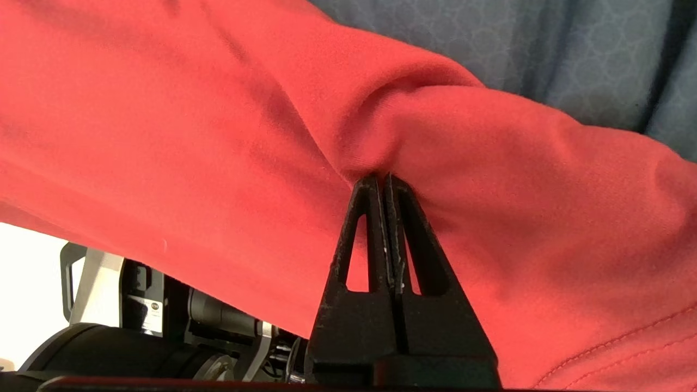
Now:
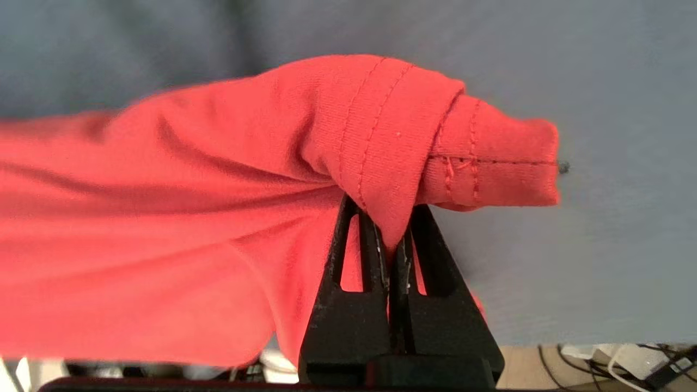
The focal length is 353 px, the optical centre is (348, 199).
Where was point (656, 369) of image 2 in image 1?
out of view
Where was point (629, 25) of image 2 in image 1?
out of view
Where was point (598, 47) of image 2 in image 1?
out of view
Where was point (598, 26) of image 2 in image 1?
out of view
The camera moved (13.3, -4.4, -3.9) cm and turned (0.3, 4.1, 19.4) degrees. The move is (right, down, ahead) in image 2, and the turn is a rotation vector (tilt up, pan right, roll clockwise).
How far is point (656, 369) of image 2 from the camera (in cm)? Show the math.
Match in image 1: out of view, so can't triangulate
Estimated depth ≈ 88.0 cm
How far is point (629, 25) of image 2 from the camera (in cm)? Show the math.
Match in image 1: out of view, so can't triangulate
Estimated depth ≈ 12.7 cm
